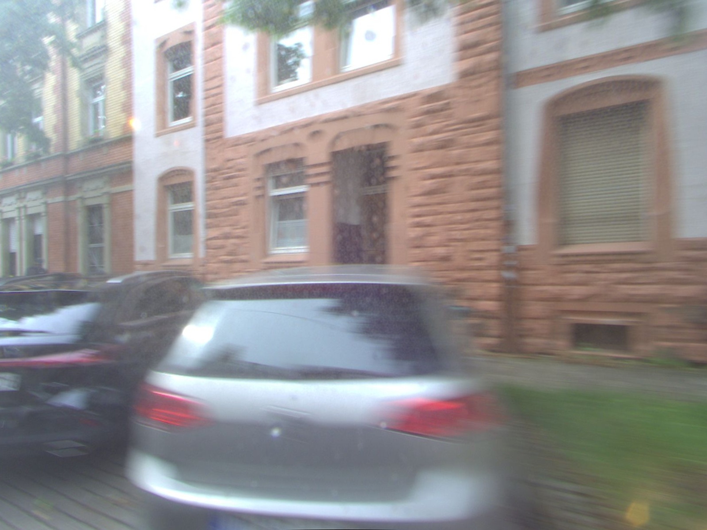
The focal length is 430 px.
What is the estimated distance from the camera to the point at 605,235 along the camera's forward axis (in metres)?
6.61

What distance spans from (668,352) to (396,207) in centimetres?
452

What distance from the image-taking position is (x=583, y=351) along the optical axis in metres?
6.54

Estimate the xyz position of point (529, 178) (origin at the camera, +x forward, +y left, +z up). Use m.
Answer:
(6.94, -2.76, 1.31)

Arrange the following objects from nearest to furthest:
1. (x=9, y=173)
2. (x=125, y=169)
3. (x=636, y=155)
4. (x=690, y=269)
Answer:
(x=690, y=269) < (x=636, y=155) < (x=125, y=169) < (x=9, y=173)

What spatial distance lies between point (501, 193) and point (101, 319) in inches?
230

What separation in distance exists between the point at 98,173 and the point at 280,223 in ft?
23.2

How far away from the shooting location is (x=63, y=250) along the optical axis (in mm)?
13843

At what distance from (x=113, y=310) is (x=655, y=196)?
687cm

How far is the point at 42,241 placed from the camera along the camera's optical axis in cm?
1539

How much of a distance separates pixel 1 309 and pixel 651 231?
7.58m

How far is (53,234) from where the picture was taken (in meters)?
14.2

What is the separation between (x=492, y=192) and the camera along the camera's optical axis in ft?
22.9

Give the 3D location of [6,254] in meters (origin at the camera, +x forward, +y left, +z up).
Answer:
(15.99, 13.12, 0.39)

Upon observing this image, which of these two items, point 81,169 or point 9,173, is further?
point 9,173

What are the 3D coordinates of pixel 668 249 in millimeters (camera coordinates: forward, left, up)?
(6046, -4283, 197)

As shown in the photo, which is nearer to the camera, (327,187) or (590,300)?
(590,300)

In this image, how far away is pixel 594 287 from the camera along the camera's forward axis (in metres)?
6.48

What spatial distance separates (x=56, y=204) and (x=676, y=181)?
16.4 m

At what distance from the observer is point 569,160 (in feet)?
22.5

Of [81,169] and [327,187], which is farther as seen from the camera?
[81,169]

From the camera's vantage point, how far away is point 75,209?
13757 millimetres

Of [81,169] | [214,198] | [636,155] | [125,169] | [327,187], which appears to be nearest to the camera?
[636,155]
